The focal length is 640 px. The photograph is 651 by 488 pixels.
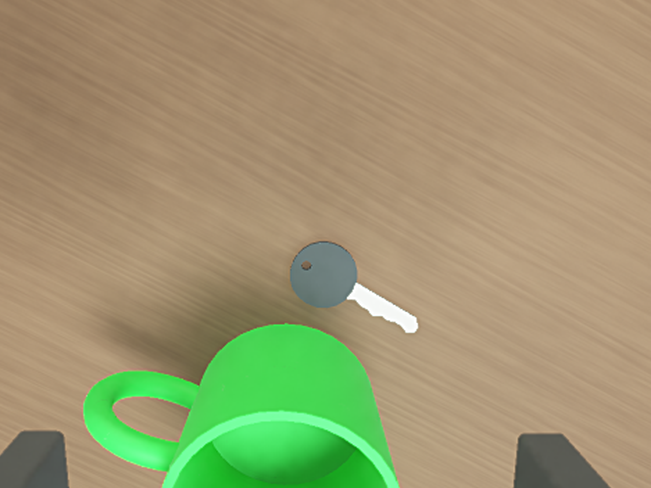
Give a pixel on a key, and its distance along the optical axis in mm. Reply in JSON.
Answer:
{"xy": [339, 283], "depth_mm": 261}

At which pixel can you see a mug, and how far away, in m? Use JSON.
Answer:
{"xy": [268, 484], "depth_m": 0.275}

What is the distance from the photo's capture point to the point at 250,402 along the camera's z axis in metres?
0.193

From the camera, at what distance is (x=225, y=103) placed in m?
0.249

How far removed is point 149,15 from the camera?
9.50 inches

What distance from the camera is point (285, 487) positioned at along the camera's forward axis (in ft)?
0.901

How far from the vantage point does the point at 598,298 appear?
0.887 ft

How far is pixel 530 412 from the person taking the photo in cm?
27.9

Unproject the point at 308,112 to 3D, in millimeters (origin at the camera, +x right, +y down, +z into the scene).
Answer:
(-7, -51, 251)

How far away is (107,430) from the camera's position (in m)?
0.198

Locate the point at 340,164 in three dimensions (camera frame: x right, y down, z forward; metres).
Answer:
(0.006, -0.031, 0.255)

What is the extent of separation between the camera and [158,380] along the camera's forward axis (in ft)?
0.797
